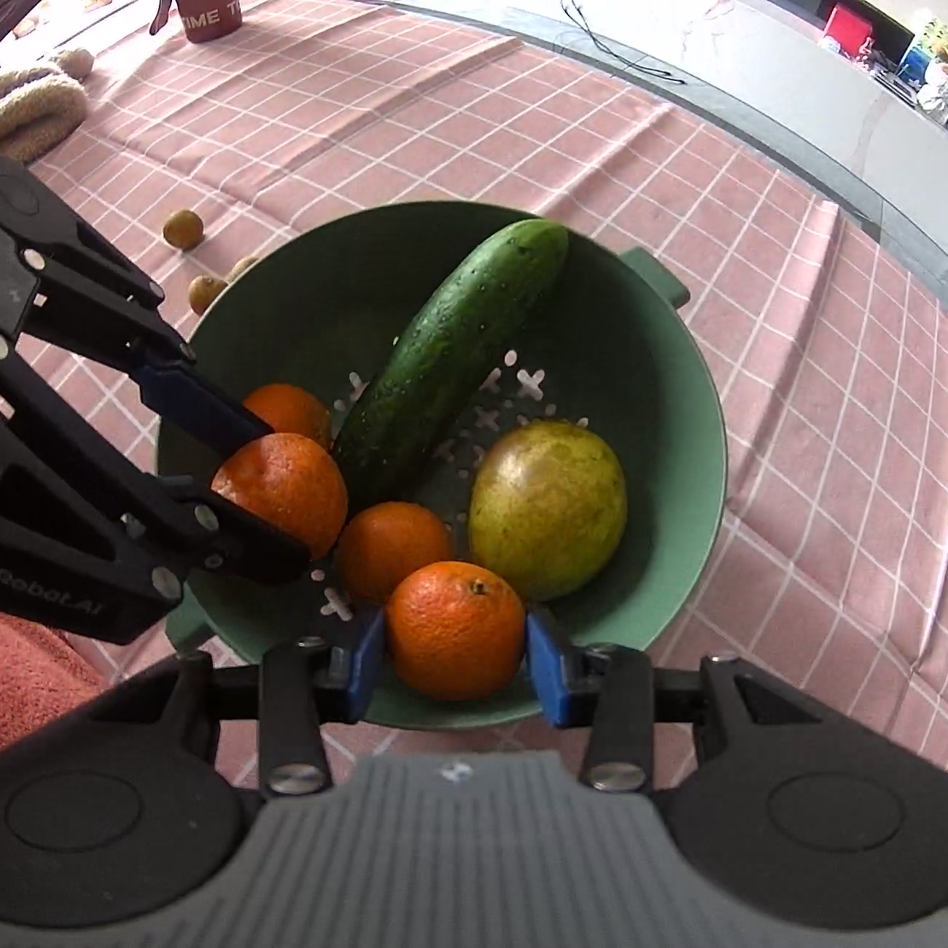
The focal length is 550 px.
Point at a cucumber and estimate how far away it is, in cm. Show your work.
Pixel: (472, 317)
Opposite edges: (403, 332), (479, 386)
Apparent size = sqrt((479 - 403)**2 + (386 - 332)**2) = 93 px
Actual size ~ 3.5 cm
Depth = focal length * actual size / apparent size = 550 * 3.5 / 93 = 20.7 cm
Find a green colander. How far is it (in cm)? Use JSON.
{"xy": [313, 317], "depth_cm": 22.3}
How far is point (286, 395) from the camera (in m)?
0.202
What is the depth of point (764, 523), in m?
0.248
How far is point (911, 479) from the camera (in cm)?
26.3
